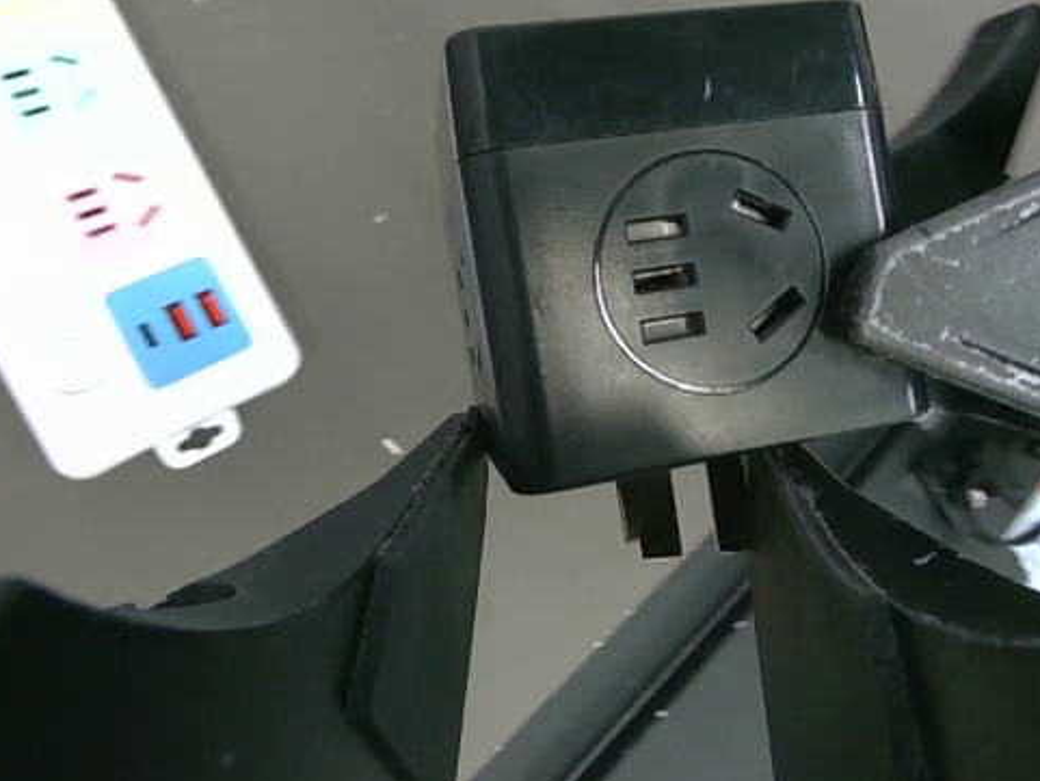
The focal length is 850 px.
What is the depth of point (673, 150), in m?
0.11
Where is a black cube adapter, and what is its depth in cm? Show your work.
Location: (669, 187)
Endpoints: (647, 15), (701, 460)
Size in pixels = √((701 - 647)² + (460 - 15)²) = 448 px
Real size ≈ 5.8 cm
Distance from the camera = focal length × real size / size in pixels = 850 × 5.8 / 448 = 11.0 cm
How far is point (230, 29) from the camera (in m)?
0.32
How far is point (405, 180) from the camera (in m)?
0.34
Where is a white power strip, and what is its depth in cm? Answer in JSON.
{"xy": [68, 213], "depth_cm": 26.0}
